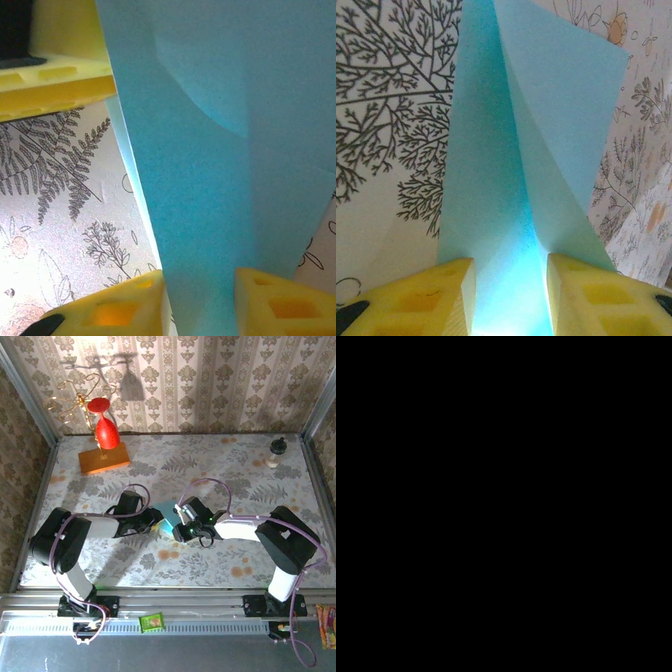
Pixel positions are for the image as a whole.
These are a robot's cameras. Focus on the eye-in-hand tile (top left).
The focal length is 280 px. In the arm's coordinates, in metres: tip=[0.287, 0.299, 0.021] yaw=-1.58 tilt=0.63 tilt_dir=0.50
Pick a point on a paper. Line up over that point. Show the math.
Paper: pixel (241, 109)
Going straight down, the gripper lands at: (203, 281)
Offset right in the image ≈ 0.015 m
Offset up in the image ≈ 0.056 m
Image right, in the arm's axes = (cos(yaw), sin(yaw)) = (cos(-1.58), sin(-1.58)) = (-0.009, -1.000)
Image up, in the arm's axes = (-sin(yaw), cos(yaw)) = (1.000, -0.009)
Move = offset right × image right + offset up × image up = 0.015 × (-0.009, -1.000) + 0.056 × (1.000, -0.009) = (0.056, -0.016) m
New position = tip + move = (0.287, 0.299) + (0.056, -0.016) = (0.343, 0.283) m
Length of the move = √(0.056² + (-0.016)²) = 0.058 m
Lined up to begin with (within 0.02 m)? 0.058 ≥ 0.02, so no
